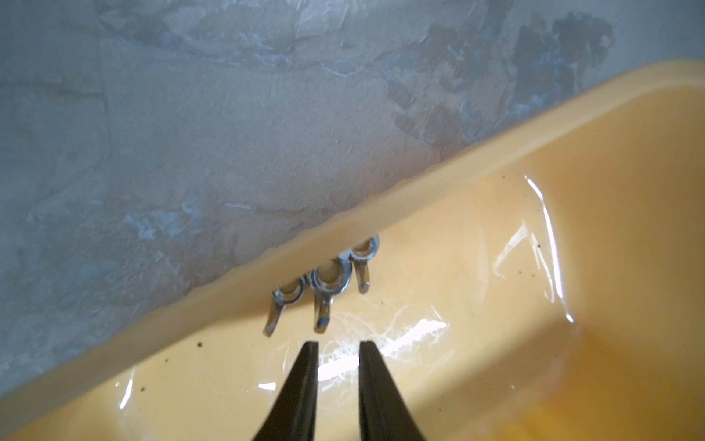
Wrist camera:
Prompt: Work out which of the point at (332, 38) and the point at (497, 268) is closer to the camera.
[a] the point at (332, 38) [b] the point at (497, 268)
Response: [a]

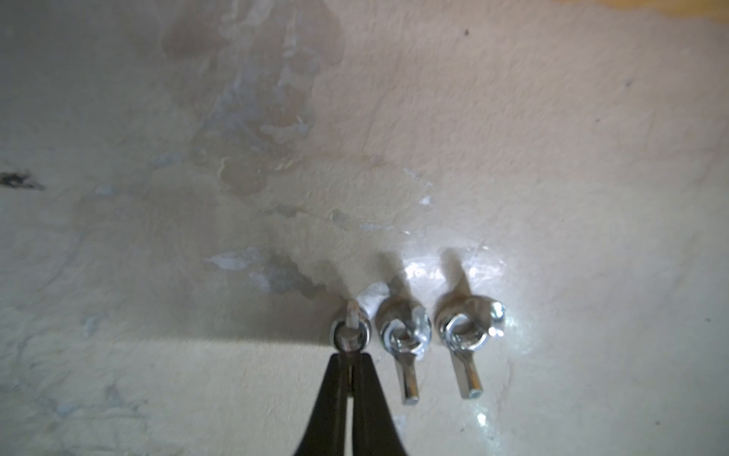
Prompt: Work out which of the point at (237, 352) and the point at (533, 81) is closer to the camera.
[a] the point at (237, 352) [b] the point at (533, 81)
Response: [b]

